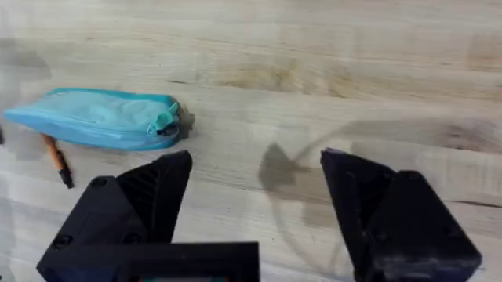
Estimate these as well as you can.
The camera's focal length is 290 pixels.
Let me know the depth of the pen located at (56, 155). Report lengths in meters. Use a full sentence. The range from the camera to the pen located at (56, 155) is 0.456 meters.
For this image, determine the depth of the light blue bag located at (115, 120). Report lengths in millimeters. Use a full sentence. Along the camera's viewing axis, the light blue bag located at (115, 120) is 346 millimeters out.
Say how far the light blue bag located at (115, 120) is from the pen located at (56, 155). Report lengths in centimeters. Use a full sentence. The real-world distance between the light blue bag located at (115, 120) and the pen located at (56, 155) is approximately 19.0 centimeters.
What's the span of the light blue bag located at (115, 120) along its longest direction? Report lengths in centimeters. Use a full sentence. In the real world, the longest dimension of the light blue bag located at (115, 120) is about 21.9 centimeters.
